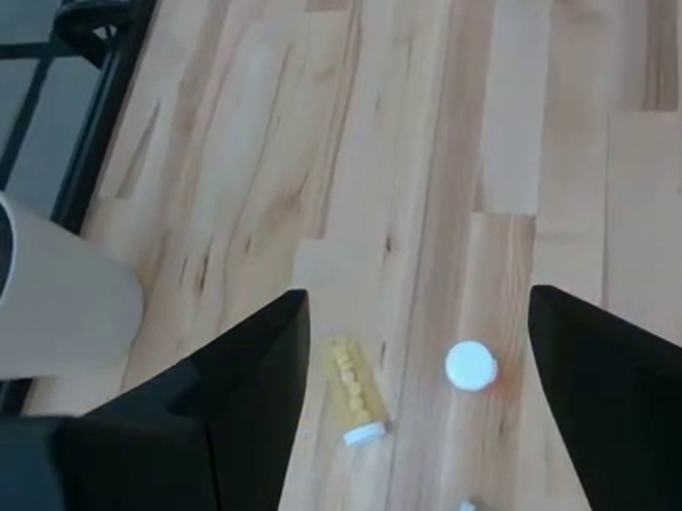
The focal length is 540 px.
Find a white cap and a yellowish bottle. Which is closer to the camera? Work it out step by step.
White cap: at (470, 360), depth ≈ 29.4 cm
Yellowish bottle: at (355, 395), depth ≈ 36.7 cm
Comparison: 29.4 < 36.7
Answer: white cap
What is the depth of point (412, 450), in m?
0.347
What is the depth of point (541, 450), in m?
0.323
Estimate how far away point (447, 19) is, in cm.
44.9
